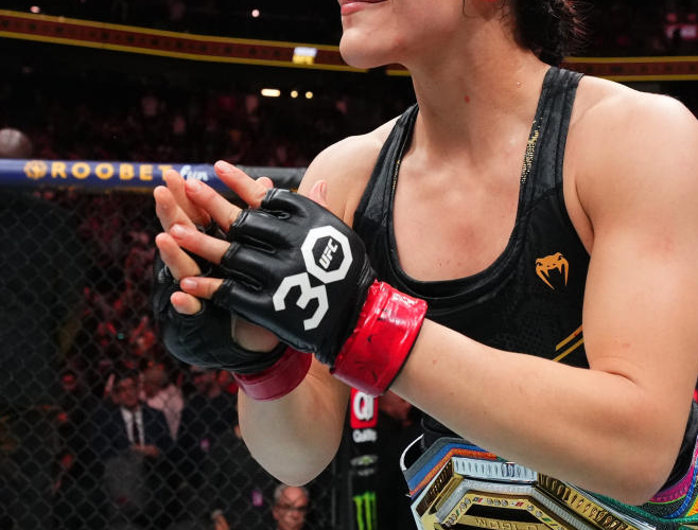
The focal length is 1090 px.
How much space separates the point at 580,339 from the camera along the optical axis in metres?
1.16

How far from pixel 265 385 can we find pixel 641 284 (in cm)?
39

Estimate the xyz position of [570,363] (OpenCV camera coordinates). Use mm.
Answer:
(237, 105, 1167)

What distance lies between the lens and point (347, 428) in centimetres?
323

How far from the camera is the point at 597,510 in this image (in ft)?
3.81

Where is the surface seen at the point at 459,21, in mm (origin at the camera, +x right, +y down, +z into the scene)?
(125, -275, 1227)

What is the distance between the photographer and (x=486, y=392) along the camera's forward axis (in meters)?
0.93

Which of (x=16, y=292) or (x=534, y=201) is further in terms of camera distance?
(x=16, y=292)

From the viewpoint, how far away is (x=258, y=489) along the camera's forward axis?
13.2ft

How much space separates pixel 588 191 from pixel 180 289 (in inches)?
16.9

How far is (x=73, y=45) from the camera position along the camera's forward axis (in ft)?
35.5

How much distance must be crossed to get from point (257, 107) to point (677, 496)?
10.7m

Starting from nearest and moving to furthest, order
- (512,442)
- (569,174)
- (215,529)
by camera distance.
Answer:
1. (512,442)
2. (569,174)
3. (215,529)

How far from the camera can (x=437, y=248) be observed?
4.08ft

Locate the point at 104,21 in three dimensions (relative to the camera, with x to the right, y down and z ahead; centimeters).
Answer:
(-249, -248, 1106)

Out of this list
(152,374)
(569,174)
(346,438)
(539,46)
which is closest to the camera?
(569,174)

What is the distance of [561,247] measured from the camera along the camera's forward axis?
3.79 ft

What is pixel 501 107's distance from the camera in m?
1.28

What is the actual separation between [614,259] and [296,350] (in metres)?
0.33

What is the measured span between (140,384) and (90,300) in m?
1.62

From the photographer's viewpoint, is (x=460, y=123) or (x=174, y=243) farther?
(x=460, y=123)

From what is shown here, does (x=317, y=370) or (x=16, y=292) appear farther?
(x=16, y=292)

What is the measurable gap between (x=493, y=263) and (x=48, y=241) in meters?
2.45
